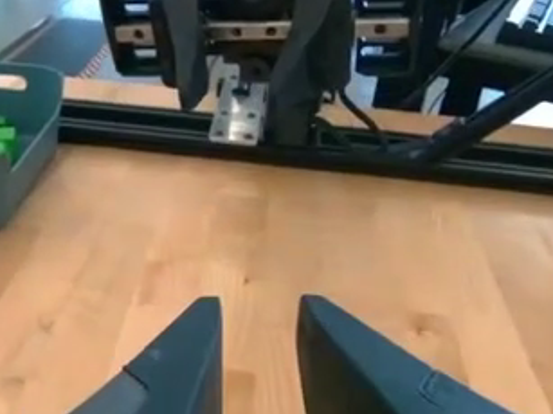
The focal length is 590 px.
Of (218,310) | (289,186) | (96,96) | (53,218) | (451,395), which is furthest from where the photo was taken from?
(96,96)

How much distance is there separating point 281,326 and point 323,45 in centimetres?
19.4

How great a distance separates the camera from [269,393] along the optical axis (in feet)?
1.186

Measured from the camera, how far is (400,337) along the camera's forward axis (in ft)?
1.374

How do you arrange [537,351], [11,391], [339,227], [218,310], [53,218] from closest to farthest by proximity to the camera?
[218,310] < [11,391] < [537,351] < [53,218] < [339,227]

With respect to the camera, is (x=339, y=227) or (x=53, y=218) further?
(x=339, y=227)

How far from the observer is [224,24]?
0.346 metres

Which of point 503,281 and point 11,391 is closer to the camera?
point 11,391

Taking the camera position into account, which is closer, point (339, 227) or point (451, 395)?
point (451, 395)

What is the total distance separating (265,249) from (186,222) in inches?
2.94

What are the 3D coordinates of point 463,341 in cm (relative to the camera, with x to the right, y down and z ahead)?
(13.0, 9.5, 42.4)

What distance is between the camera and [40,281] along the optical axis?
41.8 centimetres

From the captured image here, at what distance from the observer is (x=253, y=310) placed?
1.385 feet

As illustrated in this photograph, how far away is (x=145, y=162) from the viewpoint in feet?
1.924

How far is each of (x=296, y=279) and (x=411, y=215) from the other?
0.157 metres

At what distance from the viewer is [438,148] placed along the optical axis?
60.5 centimetres

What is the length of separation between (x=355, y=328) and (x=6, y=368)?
1.070 ft

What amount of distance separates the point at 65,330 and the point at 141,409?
1.146ft

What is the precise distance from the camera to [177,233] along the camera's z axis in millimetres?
490

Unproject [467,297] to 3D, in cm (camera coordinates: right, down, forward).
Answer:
(14.5, 7.1, 46.6)

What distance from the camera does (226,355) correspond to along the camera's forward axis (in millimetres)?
383

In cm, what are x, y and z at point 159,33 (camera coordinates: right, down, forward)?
(-6.8, -10.0, 33.3)

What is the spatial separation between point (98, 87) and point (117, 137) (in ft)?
0.526
